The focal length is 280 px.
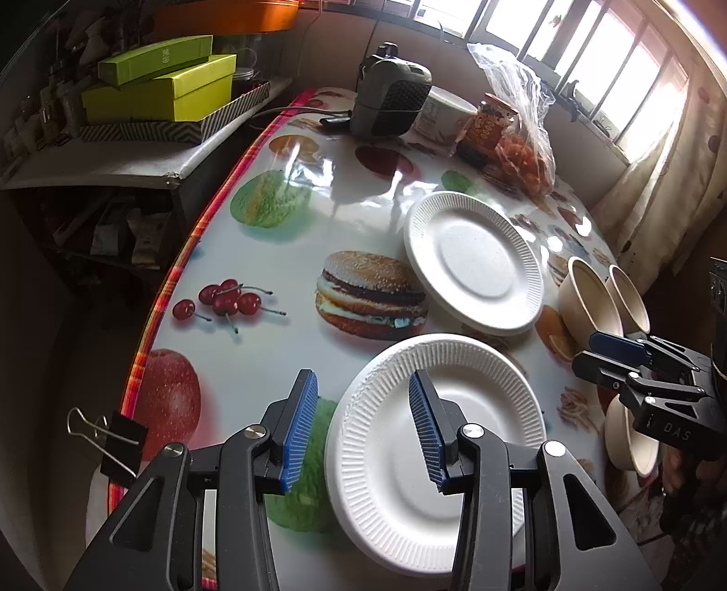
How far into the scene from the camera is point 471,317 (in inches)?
8.94

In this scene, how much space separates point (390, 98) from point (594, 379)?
377 mm

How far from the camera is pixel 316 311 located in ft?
0.682

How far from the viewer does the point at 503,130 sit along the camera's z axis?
0.374 meters

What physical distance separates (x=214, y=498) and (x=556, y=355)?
33.1cm

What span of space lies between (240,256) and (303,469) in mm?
167

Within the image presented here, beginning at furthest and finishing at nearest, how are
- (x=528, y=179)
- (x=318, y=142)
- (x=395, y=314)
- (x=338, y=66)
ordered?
1. (x=338, y=66)
2. (x=528, y=179)
3. (x=318, y=142)
4. (x=395, y=314)

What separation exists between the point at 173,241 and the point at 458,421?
59.0 centimetres

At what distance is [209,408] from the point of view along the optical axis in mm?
150

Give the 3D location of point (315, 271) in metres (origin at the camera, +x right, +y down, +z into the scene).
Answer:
(-0.039, -0.019, 0.226)

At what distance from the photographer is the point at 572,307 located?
25.0cm

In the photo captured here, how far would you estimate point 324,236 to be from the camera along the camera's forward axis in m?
0.249

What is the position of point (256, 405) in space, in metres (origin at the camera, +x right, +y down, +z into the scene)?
(-0.068, 0.069, 0.160)

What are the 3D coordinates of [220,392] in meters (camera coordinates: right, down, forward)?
(-0.093, 0.062, 0.158)

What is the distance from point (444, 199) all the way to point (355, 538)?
31.8 centimetres

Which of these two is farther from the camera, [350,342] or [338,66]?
[338,66]

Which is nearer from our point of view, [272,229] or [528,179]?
[272,229]

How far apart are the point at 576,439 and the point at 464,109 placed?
499mm

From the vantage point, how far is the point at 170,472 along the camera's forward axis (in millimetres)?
49

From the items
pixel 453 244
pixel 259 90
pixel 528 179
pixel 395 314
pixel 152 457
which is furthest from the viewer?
pixel 528 179

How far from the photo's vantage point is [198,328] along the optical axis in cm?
17.5

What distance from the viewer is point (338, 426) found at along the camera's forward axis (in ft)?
0.487

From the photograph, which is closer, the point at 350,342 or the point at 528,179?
the point at 350,342
